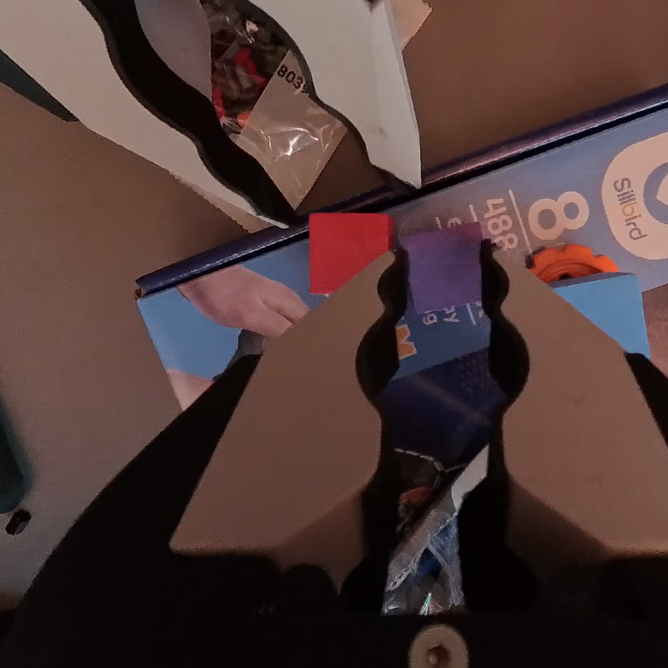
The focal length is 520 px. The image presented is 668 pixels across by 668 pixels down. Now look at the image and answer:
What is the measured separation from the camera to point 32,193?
0.268 metres

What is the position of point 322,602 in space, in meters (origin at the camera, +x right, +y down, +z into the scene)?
(0.000, 0.029, 0.060)

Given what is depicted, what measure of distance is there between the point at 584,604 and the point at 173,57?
15.7 centimetres

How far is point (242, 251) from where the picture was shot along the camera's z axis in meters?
0.194

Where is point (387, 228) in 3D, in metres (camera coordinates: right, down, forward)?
(0.018, -0.033, 0.158)

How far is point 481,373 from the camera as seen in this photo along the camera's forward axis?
183 millimetres

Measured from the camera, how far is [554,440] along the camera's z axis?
0.073m

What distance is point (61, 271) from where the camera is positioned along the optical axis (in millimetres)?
273

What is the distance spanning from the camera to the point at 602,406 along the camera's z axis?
0.251 feet

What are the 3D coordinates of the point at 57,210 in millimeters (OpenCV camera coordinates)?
(-120, -58, 267)

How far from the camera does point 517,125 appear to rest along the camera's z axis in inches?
8.50

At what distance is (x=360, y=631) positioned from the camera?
5.4 cm

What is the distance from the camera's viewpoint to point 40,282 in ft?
0.905
